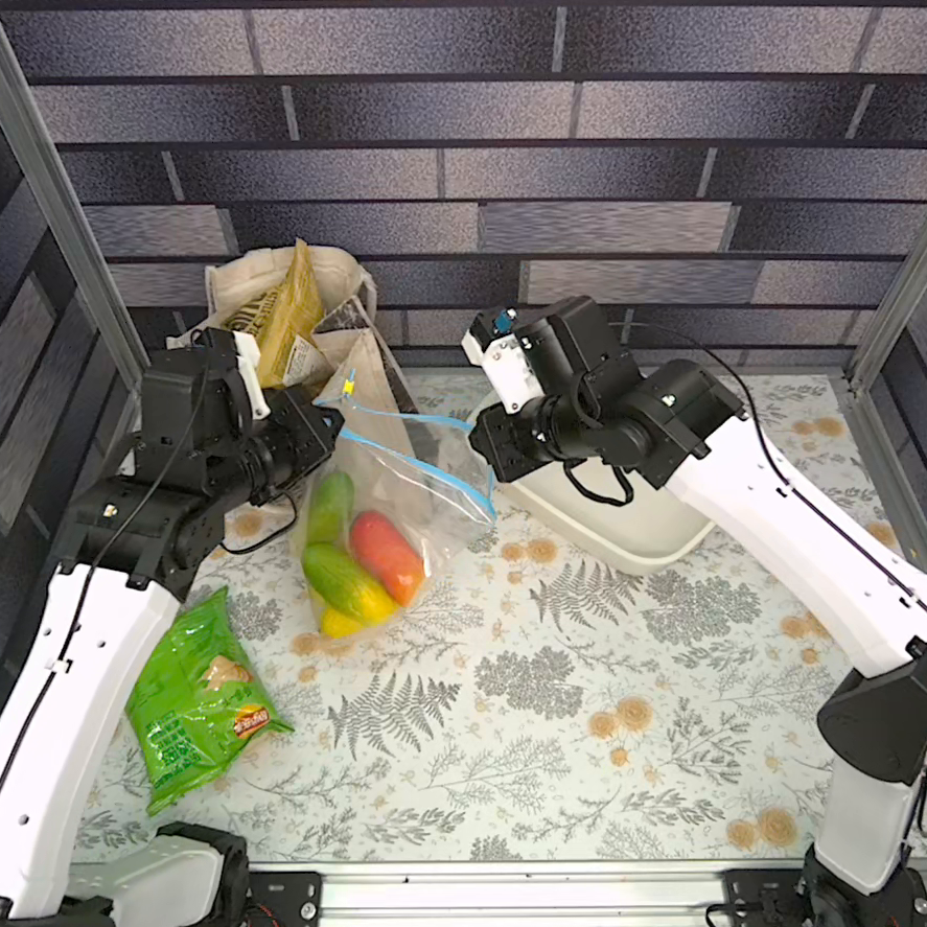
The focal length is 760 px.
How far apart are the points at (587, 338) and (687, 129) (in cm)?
56.0
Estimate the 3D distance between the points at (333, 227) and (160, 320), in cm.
33.3
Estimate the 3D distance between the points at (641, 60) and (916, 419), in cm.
67.9
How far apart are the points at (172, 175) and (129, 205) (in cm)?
8.0
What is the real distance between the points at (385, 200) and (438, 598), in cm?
54.4
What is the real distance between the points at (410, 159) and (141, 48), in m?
0.34
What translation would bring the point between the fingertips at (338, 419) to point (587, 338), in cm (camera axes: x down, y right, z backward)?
-5.5, 21.1, 16.3
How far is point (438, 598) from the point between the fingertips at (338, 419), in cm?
35.6
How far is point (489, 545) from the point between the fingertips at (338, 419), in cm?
38.2
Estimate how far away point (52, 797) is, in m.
0.40
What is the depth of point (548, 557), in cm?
102.4
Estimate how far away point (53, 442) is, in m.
1.03
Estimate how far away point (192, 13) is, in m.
0.85
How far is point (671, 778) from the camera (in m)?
0.84
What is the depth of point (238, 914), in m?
0.69
